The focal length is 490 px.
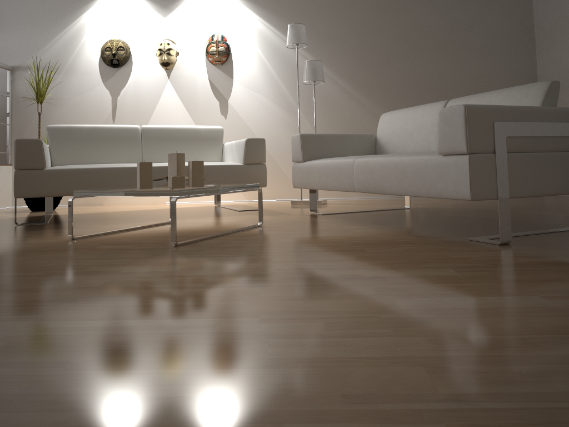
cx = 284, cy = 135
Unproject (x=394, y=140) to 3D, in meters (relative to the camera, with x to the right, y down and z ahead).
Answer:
(0.77, 0.04, 3.43)

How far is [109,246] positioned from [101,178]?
1.24 metres

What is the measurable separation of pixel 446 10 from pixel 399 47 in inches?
24.5

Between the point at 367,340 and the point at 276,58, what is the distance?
14.2ft

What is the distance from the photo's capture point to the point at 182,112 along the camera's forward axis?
509cm

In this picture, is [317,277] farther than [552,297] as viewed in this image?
Yes

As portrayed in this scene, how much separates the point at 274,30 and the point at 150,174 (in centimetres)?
298

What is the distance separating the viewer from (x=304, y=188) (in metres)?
3.36

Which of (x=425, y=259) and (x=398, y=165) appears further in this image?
(x=398, y=165)

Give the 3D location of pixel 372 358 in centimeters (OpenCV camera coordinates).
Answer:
(16, 39, 86)

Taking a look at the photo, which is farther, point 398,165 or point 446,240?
point 398,165

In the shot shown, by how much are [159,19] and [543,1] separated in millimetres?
3903

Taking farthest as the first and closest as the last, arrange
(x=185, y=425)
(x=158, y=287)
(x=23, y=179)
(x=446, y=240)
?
(x=23, y=179), (x=446, y=240), (x=158, y=287), (x=185, y=425)

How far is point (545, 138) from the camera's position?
2118 mm

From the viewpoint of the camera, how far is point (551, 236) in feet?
7.11

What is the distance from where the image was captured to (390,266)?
1635 millimetres

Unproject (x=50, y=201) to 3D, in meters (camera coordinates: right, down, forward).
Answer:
(-1.95, 0.55, 4.05)

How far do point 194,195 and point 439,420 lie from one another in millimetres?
1788

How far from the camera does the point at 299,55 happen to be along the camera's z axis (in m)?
5.08

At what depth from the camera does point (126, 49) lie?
5.12 metres

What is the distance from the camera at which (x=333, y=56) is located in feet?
16.6

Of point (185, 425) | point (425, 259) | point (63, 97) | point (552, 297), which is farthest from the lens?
point (63, 97)

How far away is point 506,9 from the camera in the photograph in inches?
198
